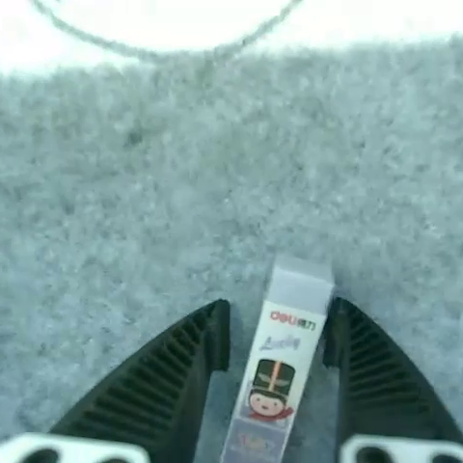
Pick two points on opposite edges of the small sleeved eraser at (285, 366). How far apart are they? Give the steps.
Actual size ≈ 1.5 cm
Opposite edges: (249, 357), (308, 373)
Size in pixels = √((308 - 249)² + (373 - 357)²) = 61 px
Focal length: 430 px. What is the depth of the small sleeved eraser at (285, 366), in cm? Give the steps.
Distance from the camera = focal length × actual size / size in pixels = 430 × 1.5 / 61 = 10.6 cm
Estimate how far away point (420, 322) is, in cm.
12.3
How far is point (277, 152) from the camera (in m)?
0.118
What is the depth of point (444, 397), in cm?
12.7
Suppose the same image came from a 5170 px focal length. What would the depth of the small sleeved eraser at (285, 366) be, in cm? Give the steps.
Distance from the camera = focal length × actual size / size in pixels = 5170 × 1.5 / 61 = 127.1 cm
